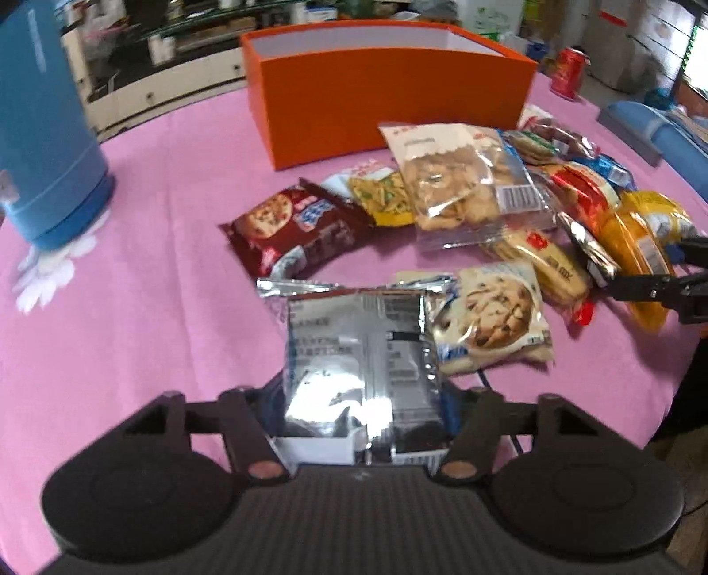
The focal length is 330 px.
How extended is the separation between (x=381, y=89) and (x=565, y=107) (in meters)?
0.463

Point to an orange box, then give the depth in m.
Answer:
(390, 89), 0.228 m

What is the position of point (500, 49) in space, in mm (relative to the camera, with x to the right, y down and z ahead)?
(160, -287, 284)

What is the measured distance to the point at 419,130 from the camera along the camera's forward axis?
0.702 feet

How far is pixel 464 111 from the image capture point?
285mm

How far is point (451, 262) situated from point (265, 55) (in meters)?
0.305

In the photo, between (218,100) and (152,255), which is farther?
(218,100)

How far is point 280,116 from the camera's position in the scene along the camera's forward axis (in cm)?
22.3

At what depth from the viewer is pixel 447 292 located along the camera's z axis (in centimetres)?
17.7

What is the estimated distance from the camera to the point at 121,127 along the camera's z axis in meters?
1.011

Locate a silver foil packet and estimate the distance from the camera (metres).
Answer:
[359,350], 0.113 metres

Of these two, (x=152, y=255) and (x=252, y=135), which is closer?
(x=152, y=255)

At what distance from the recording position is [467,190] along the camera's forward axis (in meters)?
0.192

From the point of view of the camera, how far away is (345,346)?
0.113 m

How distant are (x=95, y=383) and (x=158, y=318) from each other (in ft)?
0.209

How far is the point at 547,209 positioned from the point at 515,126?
0.177 metres

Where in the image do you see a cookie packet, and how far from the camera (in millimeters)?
(491, 319), 165 millimeters

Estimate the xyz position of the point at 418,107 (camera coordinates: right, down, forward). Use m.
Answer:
(0.048, -0.165, 0.256)

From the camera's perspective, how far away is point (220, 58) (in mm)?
1040

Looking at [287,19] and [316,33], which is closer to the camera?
[316,33]
